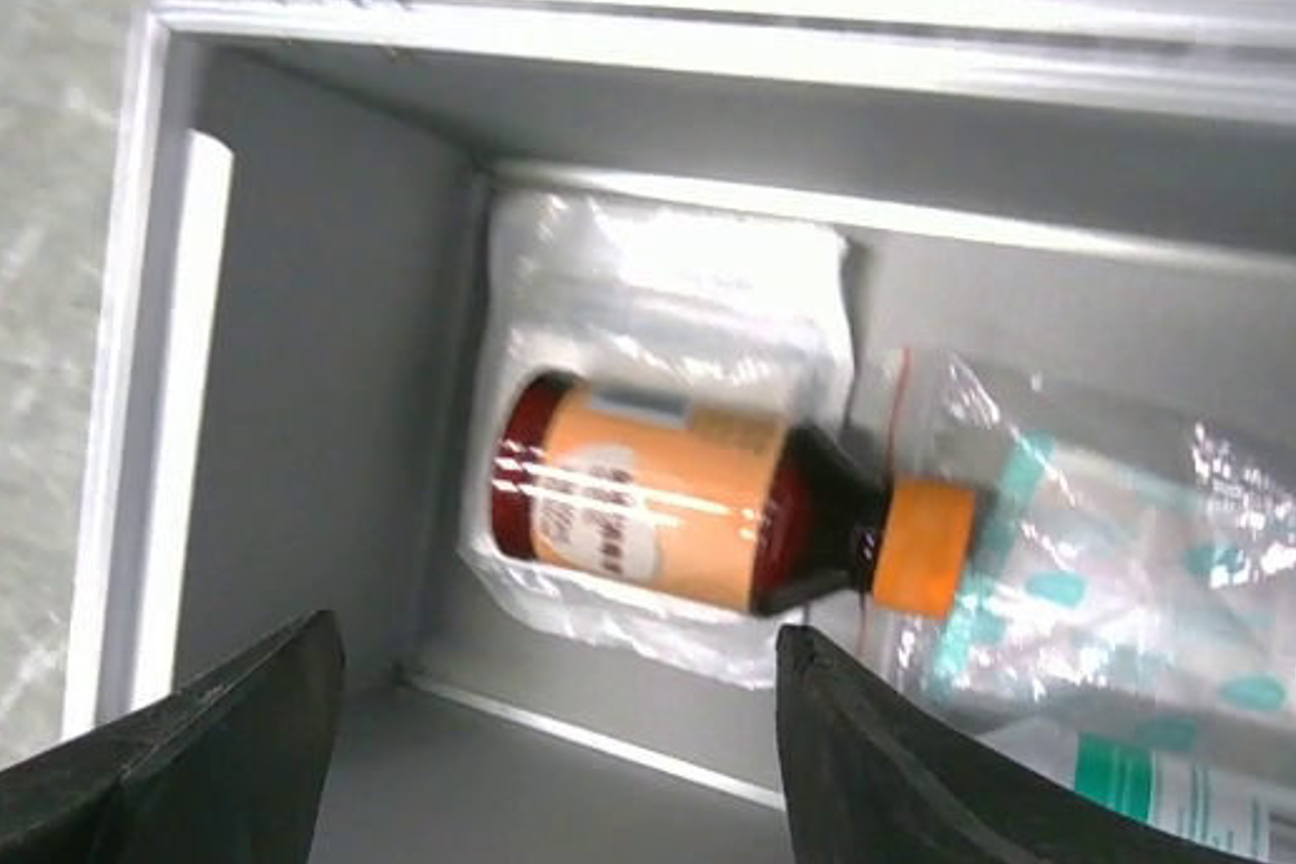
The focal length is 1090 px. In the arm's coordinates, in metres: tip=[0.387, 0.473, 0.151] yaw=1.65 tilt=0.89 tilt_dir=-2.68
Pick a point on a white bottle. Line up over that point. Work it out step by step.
White bottle: pixel (1219, 810)
Spot straight below the gripper: (729, 572)
Error right in the image ≈ 0.091 m
Error up in the image ≈ -0.044 m
Image right, in the arm's axes = (cos(yaw), sin(yaw)) = (cos(1.65), sin(1.65)) = (-0.079, 0.997)
Image up, in the arm's axes = (-sin(yaw), cos(yaw)) = (-0.997, -0.079)
Move = error right * image right + error up * image up = 0.091 * (-0.079, 0.997) + (-0.044) * (-0.997, -0.079) = (0.037, 0.094) m
New position = tip + move = (0.387, 0.473) + (0.037, 0.094) = (0.424, 0.567) m
Length of the move = sqrt(0.037^2 + 0.094^2) = 0.101 m
Lined up already (within 0.02 m)? 0.101 >= 0.02, so no
